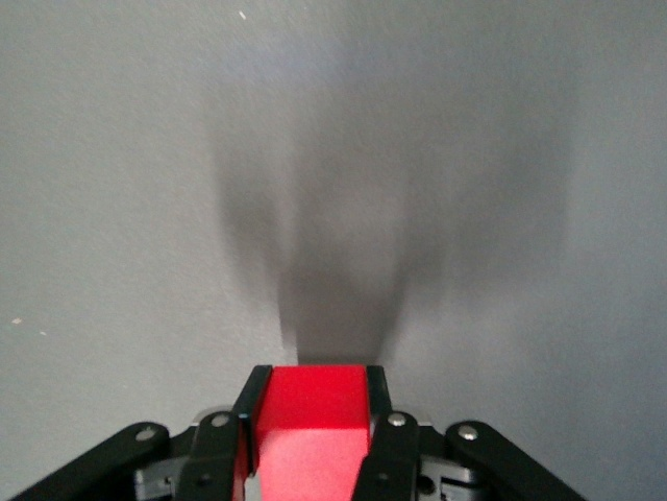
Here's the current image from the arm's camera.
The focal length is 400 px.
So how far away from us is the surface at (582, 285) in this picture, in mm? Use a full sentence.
The range from the camera to the surface at (582, 285) is 167 mm.

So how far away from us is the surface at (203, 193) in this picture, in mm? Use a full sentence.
The range from the camera to the surface at (203, 193) is 162 mm.

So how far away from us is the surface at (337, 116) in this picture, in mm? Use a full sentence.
The range from the camera to the surface at (337, 116) is 154 mm.

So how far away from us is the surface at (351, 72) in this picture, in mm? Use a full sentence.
The range from the camera to the surface at (351, 72) is 150 mm.

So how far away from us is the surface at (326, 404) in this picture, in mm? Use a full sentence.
The range from the camera to the surface at (326, 404) is 124 mm.

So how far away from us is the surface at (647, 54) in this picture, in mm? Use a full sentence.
The range from the camera to the surface at (647, 54) is 146 mm.

